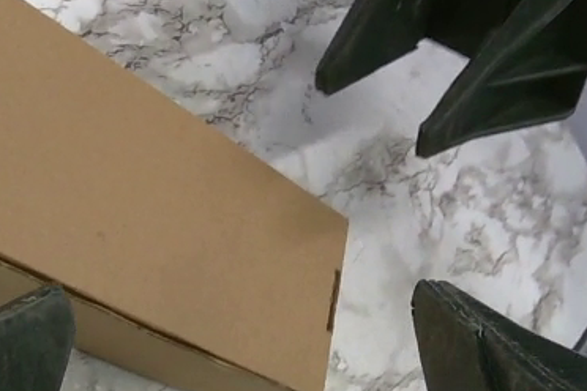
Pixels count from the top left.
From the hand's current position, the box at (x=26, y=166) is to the left.
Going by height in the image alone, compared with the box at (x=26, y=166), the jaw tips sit lower.
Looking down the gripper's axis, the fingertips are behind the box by 0.061 meters.
